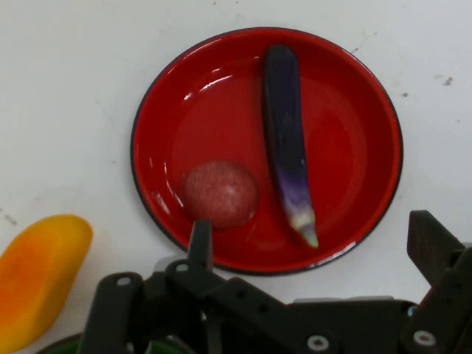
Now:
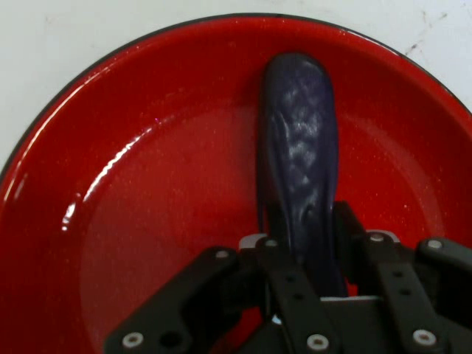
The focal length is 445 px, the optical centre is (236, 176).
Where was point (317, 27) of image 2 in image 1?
[300, 33]
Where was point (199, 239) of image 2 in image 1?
[234, 137]
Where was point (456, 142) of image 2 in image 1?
[367, 91]
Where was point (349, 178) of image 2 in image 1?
[315, 111]
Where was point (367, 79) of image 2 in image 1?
[325, 60]
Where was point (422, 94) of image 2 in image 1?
[351, 67]
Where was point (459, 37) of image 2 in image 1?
[382, 45]
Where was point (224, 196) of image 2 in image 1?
[249, 118]
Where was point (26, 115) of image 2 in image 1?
[149, 75]
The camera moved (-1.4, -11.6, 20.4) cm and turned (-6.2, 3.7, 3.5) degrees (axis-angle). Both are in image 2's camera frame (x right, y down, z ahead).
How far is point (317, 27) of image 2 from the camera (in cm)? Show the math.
In image 1: (300, 33)
Lens distortion: small
Without the rotation = (300, 33) rotated by (6.2, -3.7, -3.5) degrees = (262, -24)
Shift in x = 262 - 317 = -55 px
Pixels from centre = 262 - 236 = 26 px
Depth = (focal length * move right - pixels from centre * move ahead) / shift = (445 * (-1.4) - 26 * 20.4) / (-55) = (-623 - 530.4) / (-55) = -1153.4 / (-55) = 21.0 cm
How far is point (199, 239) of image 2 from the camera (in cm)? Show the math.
In image 1: (234, 137)
Lens distortion: small
Without the rotation = (234, 137) rotated by (6.2, -3.7, -3.5) degrees = (201, 89)
Shift in y = 89 - 239 = -150 px
Pixels from centre = 89 - 176 = -87 px
Depth = (focal length * move down - pixels from centre * move ahead) / shift = (445 * (-11.6) - (-87) * 20.4) / (-150) = (-5162 - (-1774.8)) / (-150) = -3387.2 / (-150) = 22.6 cm
